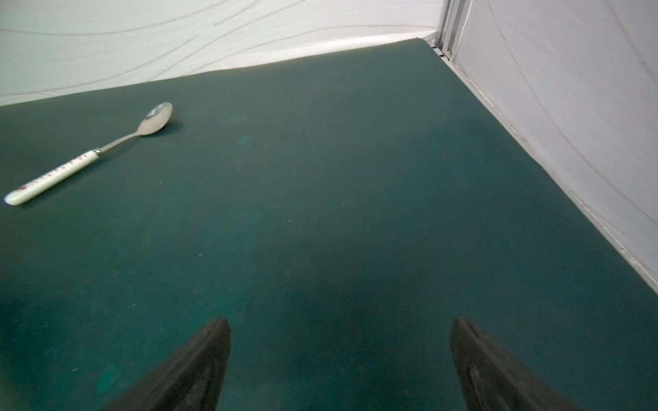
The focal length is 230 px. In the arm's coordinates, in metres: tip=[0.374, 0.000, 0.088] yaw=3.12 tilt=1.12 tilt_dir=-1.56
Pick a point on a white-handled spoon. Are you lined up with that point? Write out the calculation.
White-handled spoon: pixel (89, 159)
Spot straight below the gripper: (346, 359)
Offset right in the picture ≈ -0.301 m
Offset up in the picture ≈ 0.184 m
Picture right, in the arm's axes = (cos(yaw), sin(yaw)) = (cos(3.12), sin(3.12)) = (-1.000, 0.022)
Picture up, in the arm's axes = (-sin(yaw), cos(yaw)) = (-0.022, -1.000)
Move = offset right × picture right + offset up × picture up = -0.301 × (-1.000, 0.022) + 0.184 × (-0.022, -1.000) = (0.297, -0.191) m
New position = tip + move = (0.374, 0.000) + (0.297, -0.191) = (0.671, -0.191) m
Distance to move = √(0.297² + (-0.191)²) = 0.353 m
Lined up (within 0.02 m)? 0.353 ≥ 0.02, so no
